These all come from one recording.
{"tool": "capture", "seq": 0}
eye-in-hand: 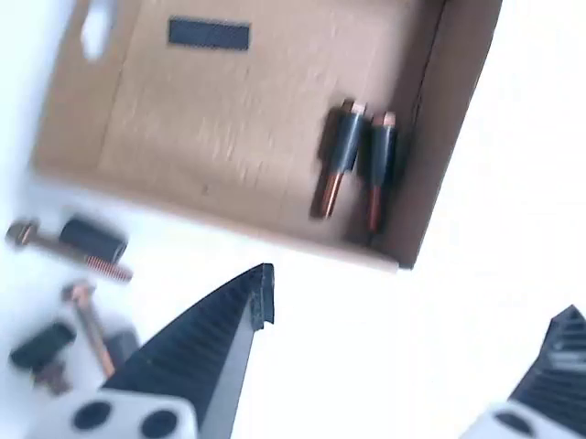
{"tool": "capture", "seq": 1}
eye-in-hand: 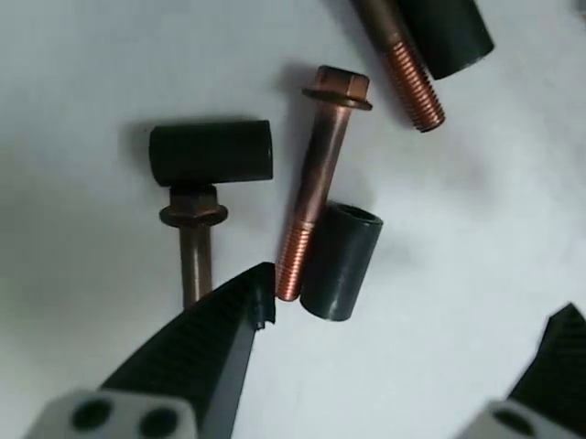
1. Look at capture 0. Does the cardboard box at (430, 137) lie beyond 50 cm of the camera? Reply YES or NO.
NO.
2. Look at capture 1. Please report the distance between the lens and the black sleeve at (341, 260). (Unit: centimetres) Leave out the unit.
12.8
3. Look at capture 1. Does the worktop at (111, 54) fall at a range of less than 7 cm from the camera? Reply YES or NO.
NO.
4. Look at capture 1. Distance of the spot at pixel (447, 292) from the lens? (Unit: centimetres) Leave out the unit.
14.7
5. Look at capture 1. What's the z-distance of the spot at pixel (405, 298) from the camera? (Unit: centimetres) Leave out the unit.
14.7
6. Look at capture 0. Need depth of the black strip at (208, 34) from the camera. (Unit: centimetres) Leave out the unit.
25.2
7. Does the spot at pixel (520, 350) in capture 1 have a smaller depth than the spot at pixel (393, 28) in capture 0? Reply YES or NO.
YES.
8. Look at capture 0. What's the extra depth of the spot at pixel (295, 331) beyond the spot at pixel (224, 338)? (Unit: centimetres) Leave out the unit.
17.4
